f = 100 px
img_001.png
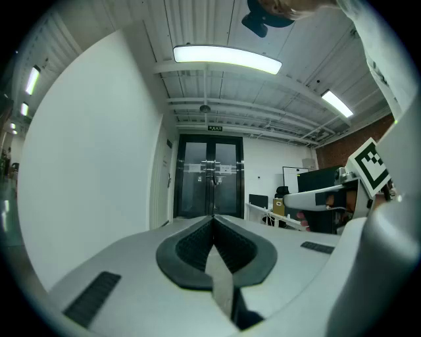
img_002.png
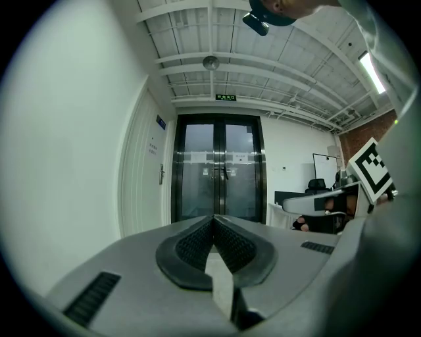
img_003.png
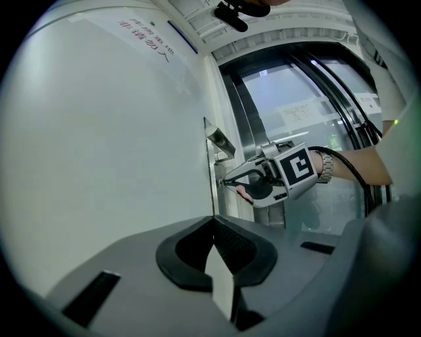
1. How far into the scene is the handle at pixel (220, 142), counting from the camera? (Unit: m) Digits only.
0.18
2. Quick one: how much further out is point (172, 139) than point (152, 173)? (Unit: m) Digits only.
0.04
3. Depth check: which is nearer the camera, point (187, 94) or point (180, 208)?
point (180, 208)
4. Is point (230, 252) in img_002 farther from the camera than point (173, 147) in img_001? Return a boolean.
False
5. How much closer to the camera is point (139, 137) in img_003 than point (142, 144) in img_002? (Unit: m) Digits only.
0.93
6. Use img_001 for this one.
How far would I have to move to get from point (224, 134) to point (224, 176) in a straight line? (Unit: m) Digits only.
1.30
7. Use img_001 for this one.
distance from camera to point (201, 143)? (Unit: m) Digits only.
2.92
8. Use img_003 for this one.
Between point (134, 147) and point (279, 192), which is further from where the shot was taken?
point (279, 192)
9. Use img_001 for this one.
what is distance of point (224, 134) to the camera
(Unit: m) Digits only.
2.92
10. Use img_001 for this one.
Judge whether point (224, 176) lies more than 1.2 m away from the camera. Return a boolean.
True
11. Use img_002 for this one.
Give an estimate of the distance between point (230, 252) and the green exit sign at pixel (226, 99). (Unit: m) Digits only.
1.73
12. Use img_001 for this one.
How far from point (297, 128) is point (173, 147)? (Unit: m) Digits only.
3.65
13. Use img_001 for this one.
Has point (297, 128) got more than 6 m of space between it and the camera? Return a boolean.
False
